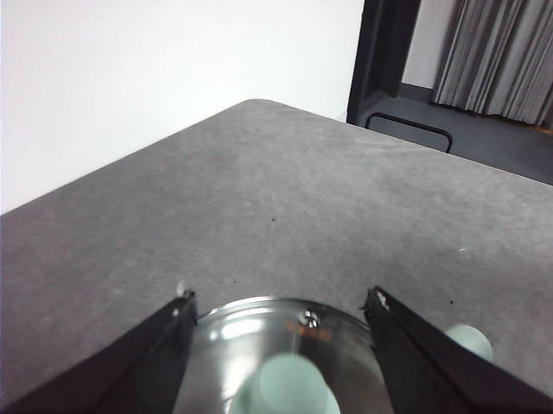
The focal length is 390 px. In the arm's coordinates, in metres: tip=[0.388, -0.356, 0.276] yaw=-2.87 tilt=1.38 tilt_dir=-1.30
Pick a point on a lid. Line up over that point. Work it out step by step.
Lid: at (258, 332)
Going straight down, the gripper lands at: (284, 404)
Gap right in the image ≈ -0.015 m
Gap up in the image ≈ 0.079 m
Image right, in the arm's axes = (cos(yaw), sin(yaw)) = (cos(-2.87), sin(-2.87)) = (-0.963, -0.268)
Image up, in the arm's axes = (-sin(yaw), cos(yaw)) = (0.268, -0.963)
Move = gap right × image right + gap up × image up = -0.015 × (-0.963, -0.268) + 0.079 × (0.268, -0.963) = (0.036, -0.072) m
Goal = tip + move = (0.388, -0.356) + (0.036, -0.072) = (0.424, -0.428) m
Length of the move = √(0.036² + (-0.072)²) = 0.080 m
Lined up before the move (within 0.02 m)? 0.080 ≥ 0.02, so no
